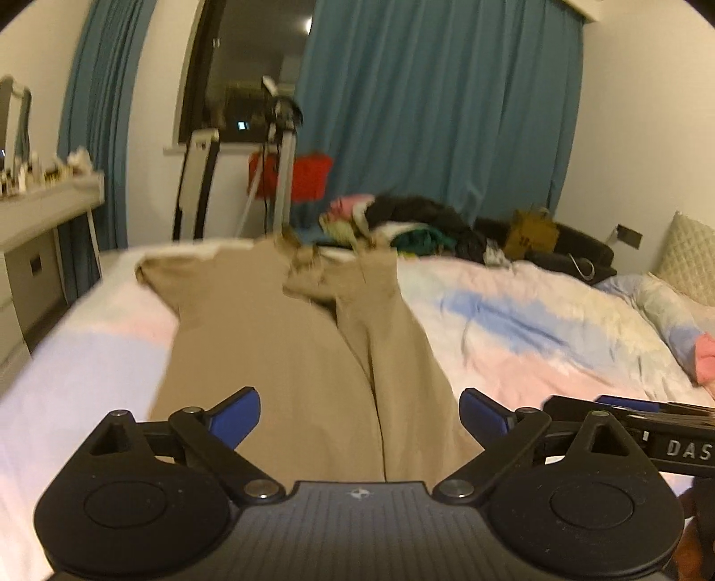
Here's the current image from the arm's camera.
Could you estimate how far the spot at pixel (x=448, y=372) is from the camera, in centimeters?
44.8cm from the camera.

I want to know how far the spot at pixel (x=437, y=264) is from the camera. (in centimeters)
The camera is 84.0cm from the spot at pixel (x=437, y=264).

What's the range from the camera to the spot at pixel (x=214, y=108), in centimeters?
The camera is 158.7cm from the spot at pixel (x=214, y=108).

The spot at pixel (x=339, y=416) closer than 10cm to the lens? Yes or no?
No

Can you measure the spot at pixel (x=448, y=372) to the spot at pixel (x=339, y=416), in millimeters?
Straight line: 188mm.

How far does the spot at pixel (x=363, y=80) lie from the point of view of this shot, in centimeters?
146.8cm, roughly.

